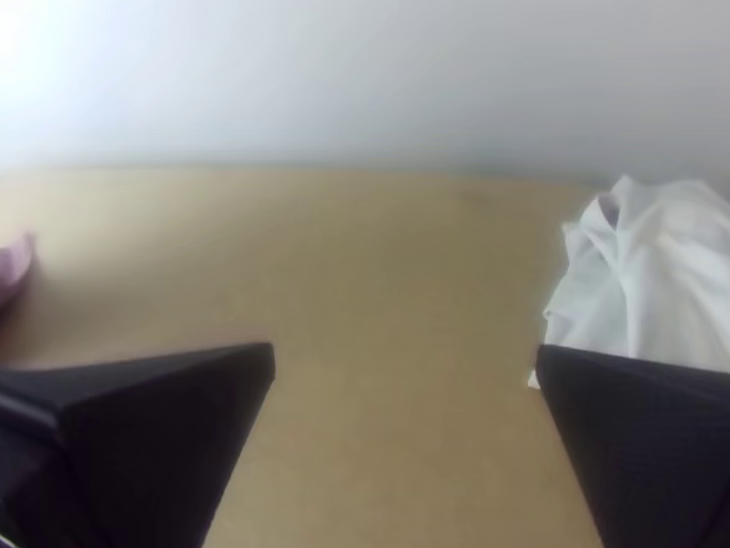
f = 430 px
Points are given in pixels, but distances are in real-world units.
Prompt: For the log: distance between the spot at pixel (283, 85) and the spot at pixel (161, 54)?
Response: 8.2 inches or so.

Prompt: How far does the spot at pixel (283, 85) lie from the point of view of this shot?
Response: I'd say 20.9 inches.

Prompt: Quick one: the spot at pixel (332, 448) nearer the lens than the spot at pixel (161, 54)?
Response: Yes.

Prompt: Are the camera and the spot at pixel (478, 408) more than 20 inches apart?
Response: No.

Prompt: Depth of the spot at pixel (172, 220) from the viewer?
Response: Looks like 17.4 inches.

Prompt: Which of the spot at pixel (166, 23) or the spot at pixel (634, 215) is the shorter distance from the camera?
Response: The spot at pixel (634, 215) is closer.

Prompt: If I drew a straight line from the spot at pixel (332, 448) to the spot at pixel (172, 220), how long would it be?
Response: The distance is about 12.5 inches.

